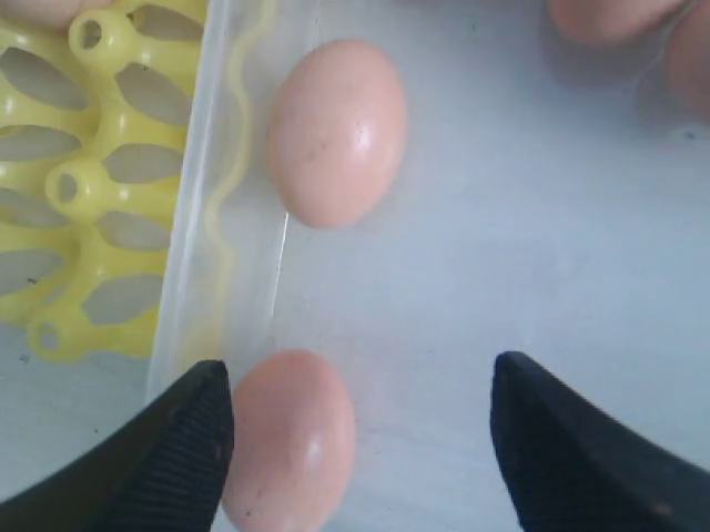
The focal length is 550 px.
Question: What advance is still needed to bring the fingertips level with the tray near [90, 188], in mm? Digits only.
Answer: 66

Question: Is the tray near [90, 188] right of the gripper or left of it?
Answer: left

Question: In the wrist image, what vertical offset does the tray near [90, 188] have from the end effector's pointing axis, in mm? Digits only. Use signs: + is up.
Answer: +30

